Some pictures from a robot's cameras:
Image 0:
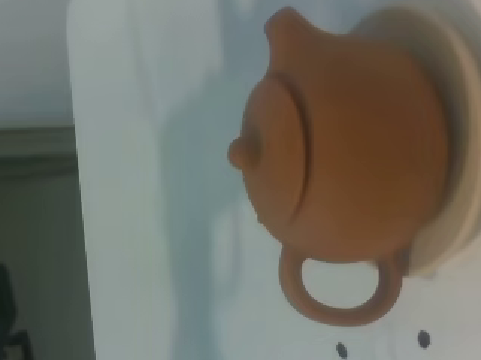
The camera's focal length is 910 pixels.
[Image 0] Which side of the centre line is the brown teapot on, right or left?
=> Right
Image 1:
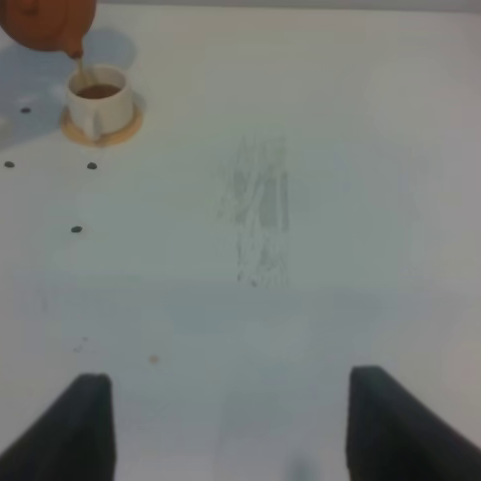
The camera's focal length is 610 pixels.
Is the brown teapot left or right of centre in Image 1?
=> Left
